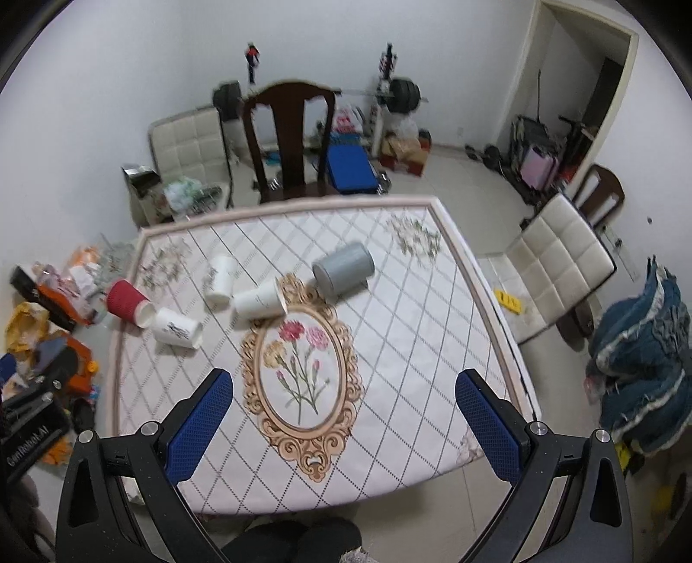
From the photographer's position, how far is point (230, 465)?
0.35m

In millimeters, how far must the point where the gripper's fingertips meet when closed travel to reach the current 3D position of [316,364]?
349

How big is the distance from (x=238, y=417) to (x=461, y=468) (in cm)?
104.5

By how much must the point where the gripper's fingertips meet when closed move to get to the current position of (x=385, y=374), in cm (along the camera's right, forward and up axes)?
(7.4, 33.2, -10.7)

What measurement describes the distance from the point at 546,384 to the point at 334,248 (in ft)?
4.72

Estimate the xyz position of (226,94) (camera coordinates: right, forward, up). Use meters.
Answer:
(-0.769, 1.265, 1.316)

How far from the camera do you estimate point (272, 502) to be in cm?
32.5

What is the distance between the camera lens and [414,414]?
424mm

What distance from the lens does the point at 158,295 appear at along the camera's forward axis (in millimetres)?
507

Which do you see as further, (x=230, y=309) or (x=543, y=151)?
(x=543, y=151)

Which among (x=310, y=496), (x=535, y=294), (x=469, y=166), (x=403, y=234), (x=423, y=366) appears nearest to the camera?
(x=310, y=496)

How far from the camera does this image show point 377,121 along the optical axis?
71.85 inches

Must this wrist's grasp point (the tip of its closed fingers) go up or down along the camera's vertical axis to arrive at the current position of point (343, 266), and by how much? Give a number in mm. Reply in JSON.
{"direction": "up", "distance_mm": 88}

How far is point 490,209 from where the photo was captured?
1958 millimetres

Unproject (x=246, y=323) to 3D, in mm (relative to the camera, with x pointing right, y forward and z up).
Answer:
(-189, 493, -56)

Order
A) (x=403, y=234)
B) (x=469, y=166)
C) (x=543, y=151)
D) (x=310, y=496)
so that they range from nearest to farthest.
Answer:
(x=310, y=496) < (x=403, y=234) < (x=543, y=151) < (x=469, y=166)

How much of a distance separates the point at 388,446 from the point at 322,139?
1.23 metres

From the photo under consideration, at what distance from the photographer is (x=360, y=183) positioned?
5.240ft

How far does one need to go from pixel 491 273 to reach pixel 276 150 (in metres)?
1.97

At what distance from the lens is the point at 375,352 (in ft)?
1.58

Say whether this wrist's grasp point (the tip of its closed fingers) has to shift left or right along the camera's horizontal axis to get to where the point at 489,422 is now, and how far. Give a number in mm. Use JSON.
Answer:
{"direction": "right", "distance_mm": 53}

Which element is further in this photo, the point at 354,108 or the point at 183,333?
the point at 354,108

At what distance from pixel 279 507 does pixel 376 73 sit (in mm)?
2563

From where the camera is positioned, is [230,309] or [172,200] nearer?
[230,309]

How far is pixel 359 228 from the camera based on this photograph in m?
0.65

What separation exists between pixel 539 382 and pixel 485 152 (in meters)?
2.41

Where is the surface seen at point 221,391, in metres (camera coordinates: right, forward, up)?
(-0.054, 0.103, -0.042)
